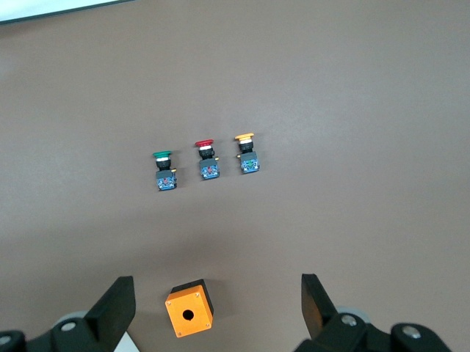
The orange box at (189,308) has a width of 84 mm.
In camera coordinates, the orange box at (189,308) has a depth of 555 mm.
